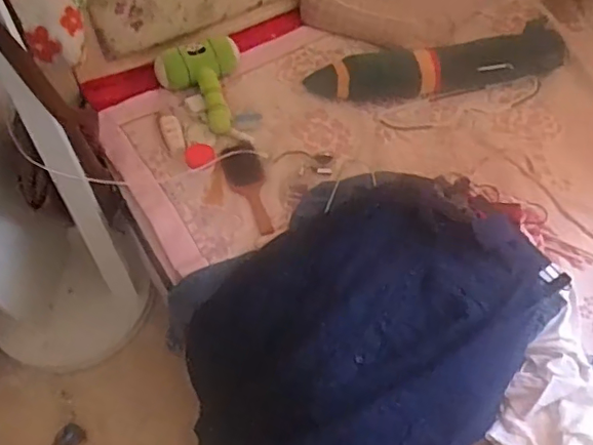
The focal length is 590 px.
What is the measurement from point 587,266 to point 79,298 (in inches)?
43.46

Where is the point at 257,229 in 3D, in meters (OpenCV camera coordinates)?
(-0.078, 0.013, 1.169)

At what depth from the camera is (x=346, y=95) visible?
1.330m

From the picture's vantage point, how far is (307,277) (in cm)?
99.9

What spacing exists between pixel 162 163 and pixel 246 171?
17.9 cm

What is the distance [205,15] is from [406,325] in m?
0.852

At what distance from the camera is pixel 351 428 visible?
2.928 feet

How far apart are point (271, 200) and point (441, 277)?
39.8 centimetres

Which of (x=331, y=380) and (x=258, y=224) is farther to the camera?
(x=258, y=224)

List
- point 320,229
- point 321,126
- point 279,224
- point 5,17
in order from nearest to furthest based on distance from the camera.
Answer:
1. point 5,17
2. point 320,229
3. point 279,224
4. point 321,126

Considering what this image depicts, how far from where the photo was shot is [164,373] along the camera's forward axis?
1.458 m

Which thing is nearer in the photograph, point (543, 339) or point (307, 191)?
point (543, 339)

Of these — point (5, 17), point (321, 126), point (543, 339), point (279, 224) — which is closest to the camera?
point (5, 17)

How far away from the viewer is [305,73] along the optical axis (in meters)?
1.368

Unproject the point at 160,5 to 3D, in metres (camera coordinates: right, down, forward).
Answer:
(-0.290, -0.463, 1.258)

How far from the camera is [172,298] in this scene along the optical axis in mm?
1107

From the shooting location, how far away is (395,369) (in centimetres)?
90.3

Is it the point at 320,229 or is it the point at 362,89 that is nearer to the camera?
the point at 320,229

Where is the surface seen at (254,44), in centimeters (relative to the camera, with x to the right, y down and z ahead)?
(-10.0, -42.8, 141.8)

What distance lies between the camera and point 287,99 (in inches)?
52.60

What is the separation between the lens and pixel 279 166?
4.055ft

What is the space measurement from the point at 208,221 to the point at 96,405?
1.907ft

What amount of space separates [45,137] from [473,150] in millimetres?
843
